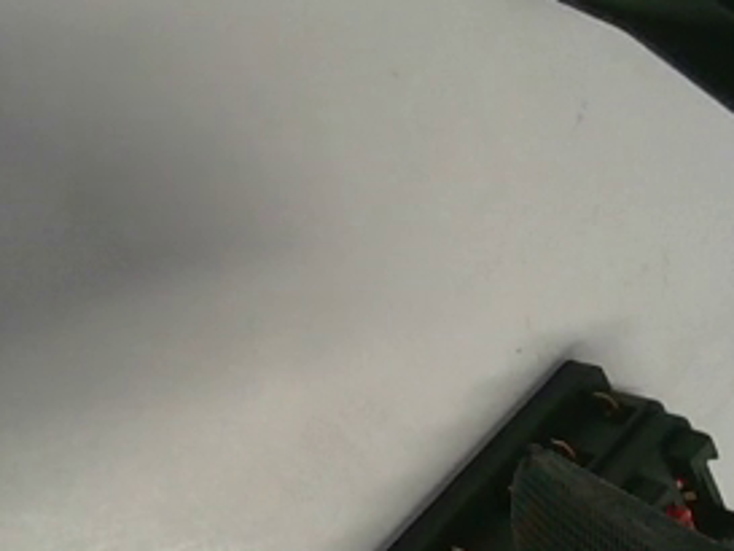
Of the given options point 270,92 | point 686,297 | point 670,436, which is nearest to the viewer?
point 270,92

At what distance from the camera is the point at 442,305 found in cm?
21.6

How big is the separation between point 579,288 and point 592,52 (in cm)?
5.1

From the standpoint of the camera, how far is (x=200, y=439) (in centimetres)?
18.4

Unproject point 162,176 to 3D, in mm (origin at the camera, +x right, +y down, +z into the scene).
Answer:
(-35, -17, 176)

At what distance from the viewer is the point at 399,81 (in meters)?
0.206

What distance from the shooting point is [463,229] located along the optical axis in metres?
0.218

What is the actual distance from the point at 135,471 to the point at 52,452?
0.016 meters

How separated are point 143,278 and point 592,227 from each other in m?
0.110

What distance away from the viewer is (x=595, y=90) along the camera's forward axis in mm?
239

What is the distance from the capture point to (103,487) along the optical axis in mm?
173

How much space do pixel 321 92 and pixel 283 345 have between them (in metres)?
0.047

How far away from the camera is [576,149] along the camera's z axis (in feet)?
0.777

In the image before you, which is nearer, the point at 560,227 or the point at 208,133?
the point at 208,133

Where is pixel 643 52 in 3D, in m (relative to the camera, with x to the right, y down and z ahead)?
(0.060, -0.049, 0.248)

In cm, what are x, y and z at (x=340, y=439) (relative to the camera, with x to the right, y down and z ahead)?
(-0.6, 3.2, 20.3)

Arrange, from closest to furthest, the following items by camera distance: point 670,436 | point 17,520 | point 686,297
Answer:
point 17,520, point 670,436, point 686,297

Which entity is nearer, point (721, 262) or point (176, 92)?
point (176, 92)

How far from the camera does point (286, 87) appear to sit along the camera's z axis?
190mm

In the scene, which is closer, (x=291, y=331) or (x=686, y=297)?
(x=291, y=331)

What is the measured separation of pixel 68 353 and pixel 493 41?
108 mm

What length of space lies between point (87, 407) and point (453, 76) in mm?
98

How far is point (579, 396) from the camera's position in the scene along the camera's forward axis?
0.764ft
